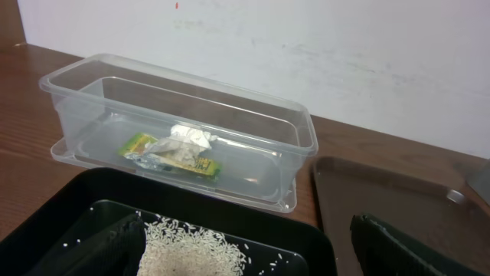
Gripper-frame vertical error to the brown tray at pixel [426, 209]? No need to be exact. Down by 8 in
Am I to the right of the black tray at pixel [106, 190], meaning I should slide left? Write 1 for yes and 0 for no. 1
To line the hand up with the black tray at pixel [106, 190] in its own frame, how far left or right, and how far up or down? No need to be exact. Left by 6 in, down by 4 in
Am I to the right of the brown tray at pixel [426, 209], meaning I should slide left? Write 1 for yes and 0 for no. 0
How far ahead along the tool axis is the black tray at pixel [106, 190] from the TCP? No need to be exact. Roughly 6 in
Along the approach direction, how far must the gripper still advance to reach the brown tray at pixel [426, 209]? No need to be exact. Roughly 10 in
